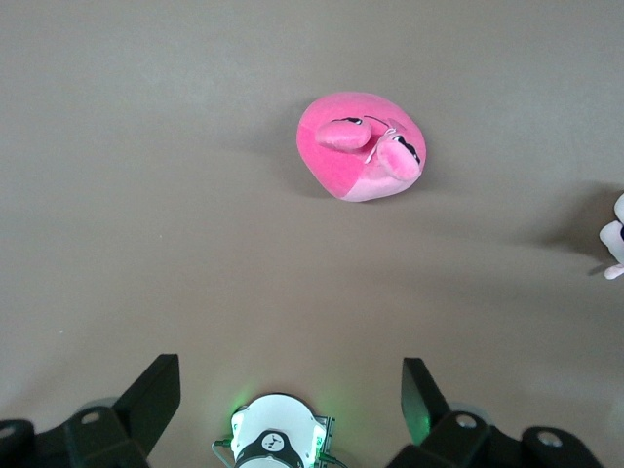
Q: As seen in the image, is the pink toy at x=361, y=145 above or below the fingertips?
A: above
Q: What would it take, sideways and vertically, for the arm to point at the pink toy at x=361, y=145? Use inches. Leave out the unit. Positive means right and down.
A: (+2.4, -5.5)
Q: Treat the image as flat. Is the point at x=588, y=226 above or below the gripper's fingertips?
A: above
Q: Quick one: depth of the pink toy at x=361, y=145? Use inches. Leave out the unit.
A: 16.0
